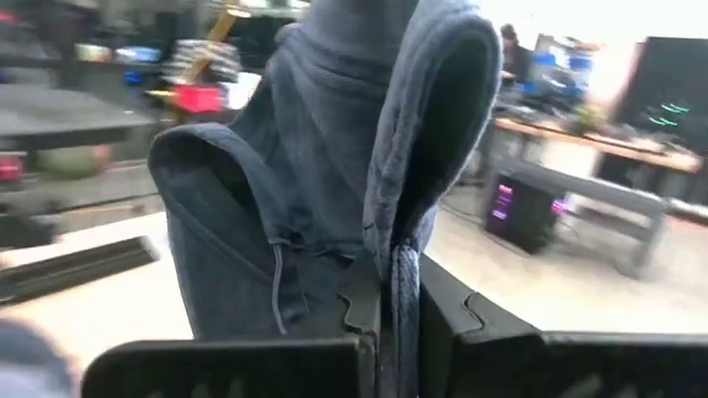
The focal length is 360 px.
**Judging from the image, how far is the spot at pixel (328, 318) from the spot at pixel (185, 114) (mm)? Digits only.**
2508

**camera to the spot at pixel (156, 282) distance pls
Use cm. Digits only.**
57.9

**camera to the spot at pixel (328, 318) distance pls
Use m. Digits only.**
0.063

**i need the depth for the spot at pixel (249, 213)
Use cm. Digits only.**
15.7

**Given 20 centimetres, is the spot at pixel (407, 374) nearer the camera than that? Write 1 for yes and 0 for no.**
1

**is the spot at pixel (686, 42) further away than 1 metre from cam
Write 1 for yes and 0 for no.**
1

